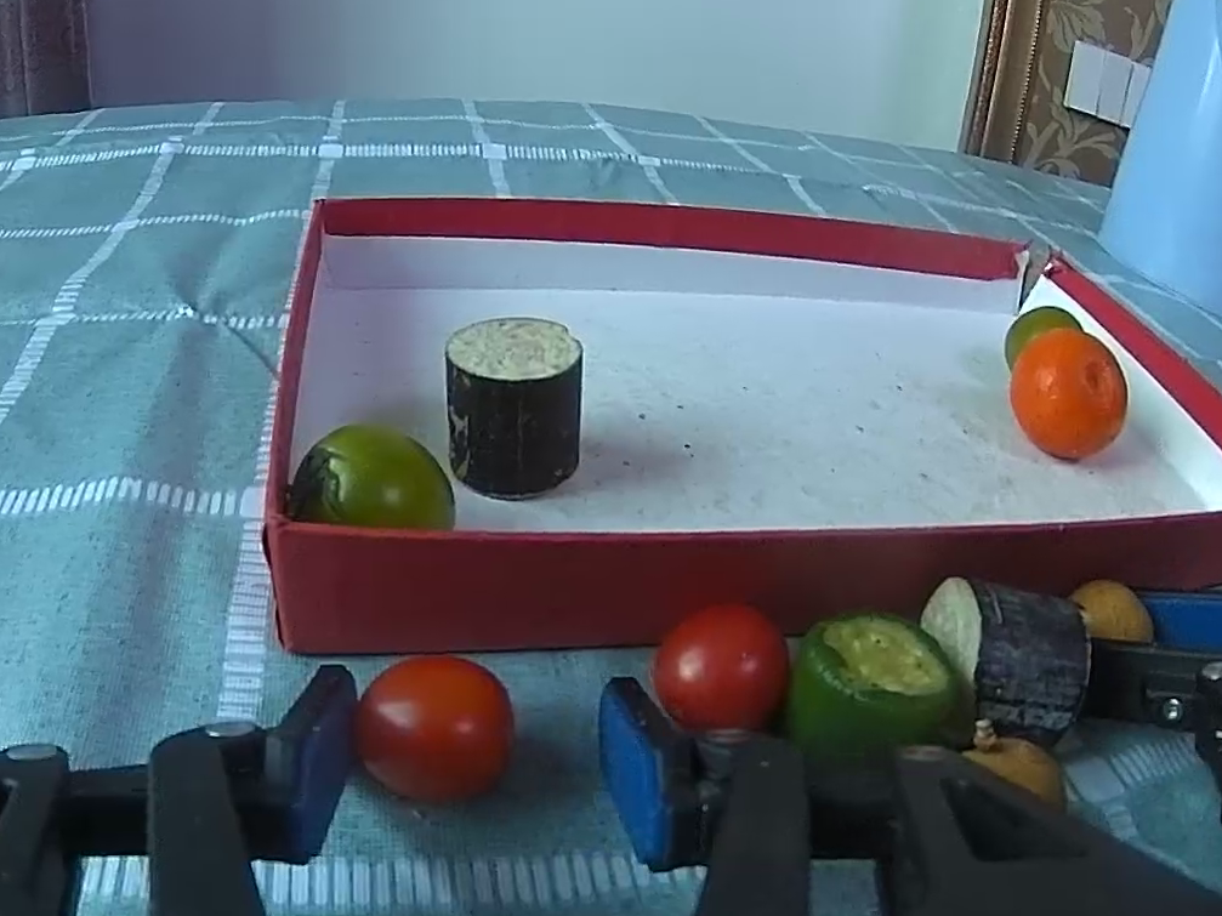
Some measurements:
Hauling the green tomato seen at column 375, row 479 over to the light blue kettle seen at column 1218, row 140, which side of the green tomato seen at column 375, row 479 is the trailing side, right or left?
left
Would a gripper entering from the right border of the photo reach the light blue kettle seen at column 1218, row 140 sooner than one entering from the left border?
yes
